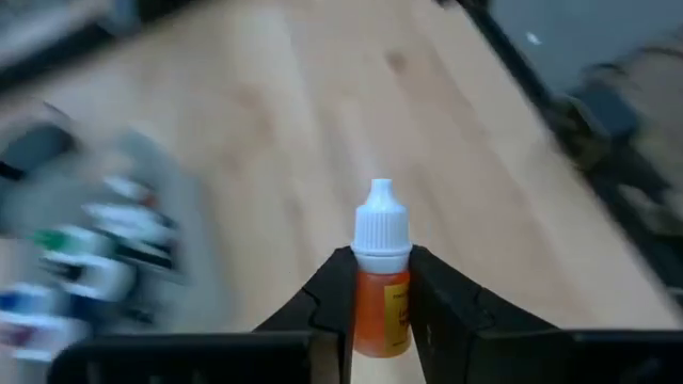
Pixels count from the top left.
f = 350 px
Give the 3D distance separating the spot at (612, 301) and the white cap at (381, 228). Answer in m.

0.222 m

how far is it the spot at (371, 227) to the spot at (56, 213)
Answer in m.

0.373 m

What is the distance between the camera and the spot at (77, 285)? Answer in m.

0.230 m

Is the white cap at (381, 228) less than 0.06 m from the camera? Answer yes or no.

no

